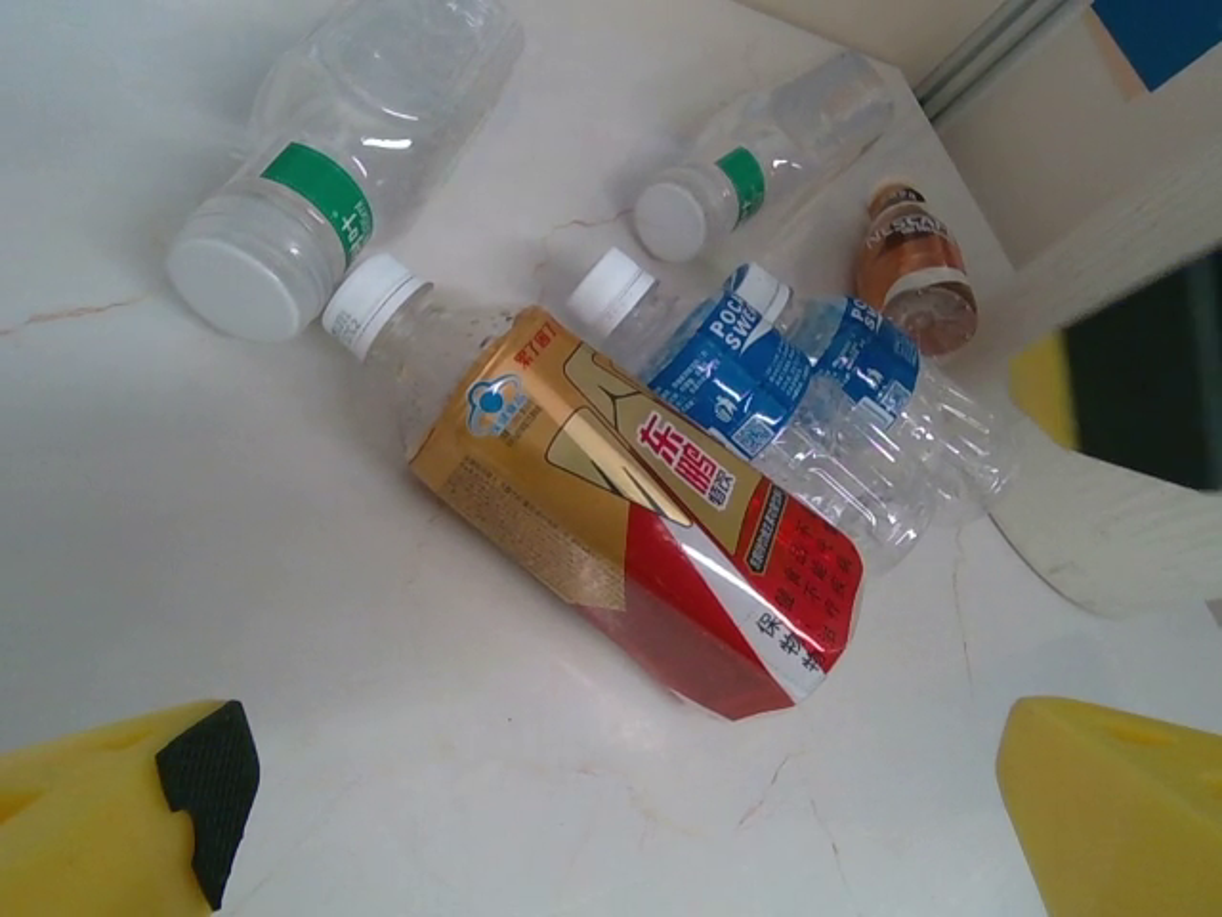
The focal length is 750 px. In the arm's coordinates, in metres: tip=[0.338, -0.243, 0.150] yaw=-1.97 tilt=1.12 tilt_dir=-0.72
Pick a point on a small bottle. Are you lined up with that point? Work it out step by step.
Small bottle: pixel (909, 266)
Where the gripper would land if lowered vertically: (339, 836)
Offset right in the image ≈ 0.230 m
Offset up in the image ≈ 0.280 m
Image right, in the arm's axes = (cos(yaw), sin(yaw)) = (cos(-1.97), sin(-1.97)) = (-0.389, -0.921)
Image up, in the arm's axes = (-sin(yaw), cos(yaw)) = (0.921, -0.389)
Move = offset right × image right + offset up × image up = 0.230 × (-0.389, -0.921) + 0.280 × (0.921, -0.389) = (0.168, -0.321) m
Goal = tip + move = (0.338, -0.243) + (0.168, -0.321) = (0.506, -0.564) m
Distance to move = √(0.168² + (-0.321)²) = 0.362 m
Lined up (within 0.02 m)? 0.362 ≥ 0.02, so no
